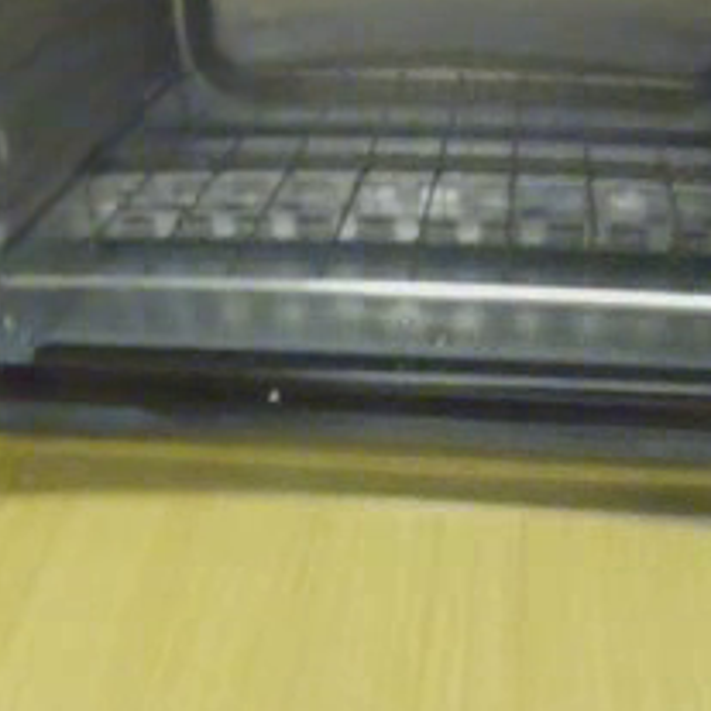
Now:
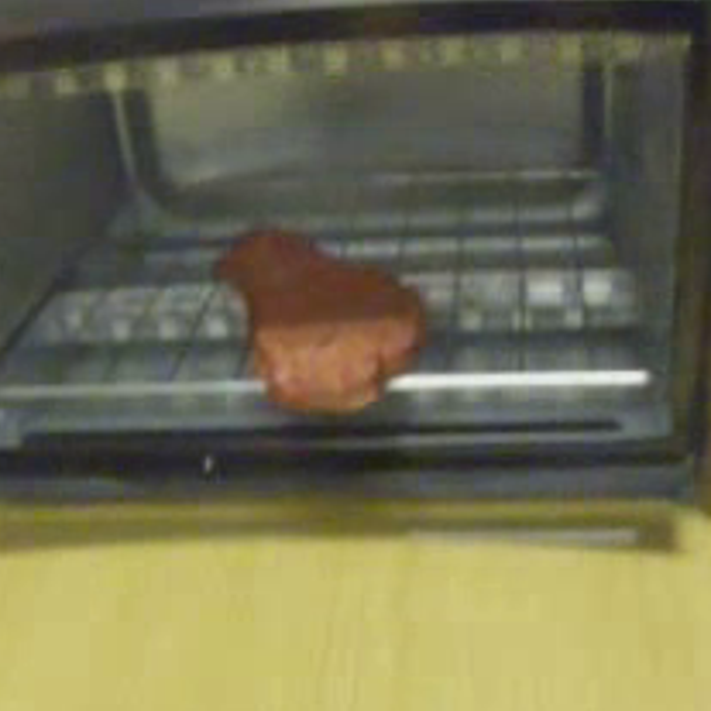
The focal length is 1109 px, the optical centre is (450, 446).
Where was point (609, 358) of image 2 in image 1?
out of view
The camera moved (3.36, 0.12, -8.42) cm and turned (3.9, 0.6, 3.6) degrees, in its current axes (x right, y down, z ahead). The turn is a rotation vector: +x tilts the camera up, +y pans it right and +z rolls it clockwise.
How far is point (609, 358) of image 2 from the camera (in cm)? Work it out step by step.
In image 1: out of view, so can't triangulate
Depth ~ 40.0 cm
